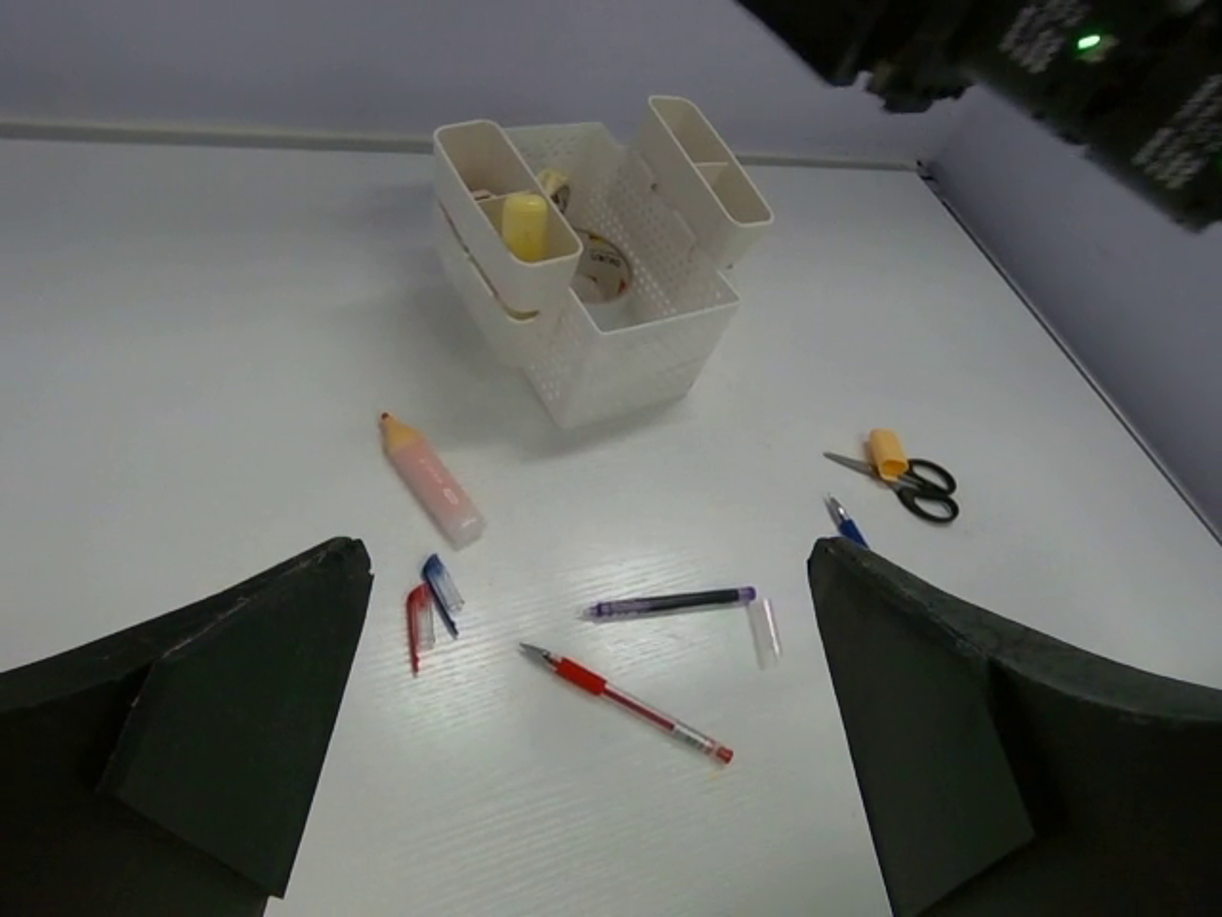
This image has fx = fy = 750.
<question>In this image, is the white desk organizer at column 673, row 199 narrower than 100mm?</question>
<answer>No</answer>
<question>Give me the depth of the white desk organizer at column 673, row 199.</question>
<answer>Maybe 0.53m.</answer>
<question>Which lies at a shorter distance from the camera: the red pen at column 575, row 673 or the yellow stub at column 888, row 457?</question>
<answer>The red pen, by the look of it.</answer>
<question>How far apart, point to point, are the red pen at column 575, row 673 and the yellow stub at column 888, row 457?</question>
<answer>0.32m or so.</answer>
